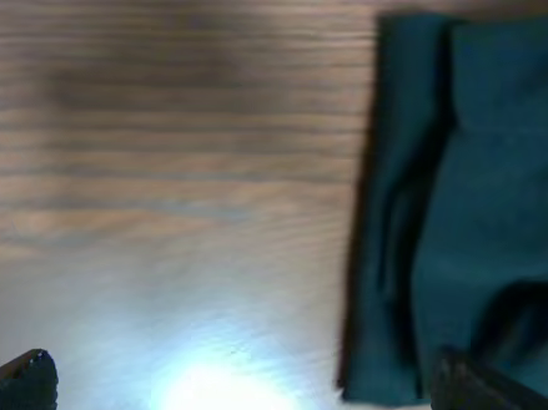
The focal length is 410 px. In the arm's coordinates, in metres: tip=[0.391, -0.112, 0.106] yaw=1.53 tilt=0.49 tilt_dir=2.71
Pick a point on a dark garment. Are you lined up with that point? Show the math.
Dark garment: pixel (493, 273)
Where the gripper would land: (187, 288)
Gap right in the picture ~ 0.141 m
Gap up in the picture ~ 0.011 m
Picture right, in the arm's axes = (cos(yaw), sin(yaw)) = (cos(1.53), sin(1.53)) = (0.041, 0.999)
Picture up, in the arm's axes = (-sin(yaw), cos(yaw)) = (-0.999, 0.041)
Move = gap right * picture right + gap up * picture up = 0.141 * (0.041, 0.999) + 0.011 * (-0.999, 0.041) = (-0.005, 0.141) m
Target = tip + move = (0.391, -0.112) + (-0.005, 0.141) = (0.386, 0.029) m
Distance to move = sqrt((-0.005)**2 + 0.141**2) = 0.141 m
Lined up (within 0.02 m)? 0.141 >= 0.02, so no
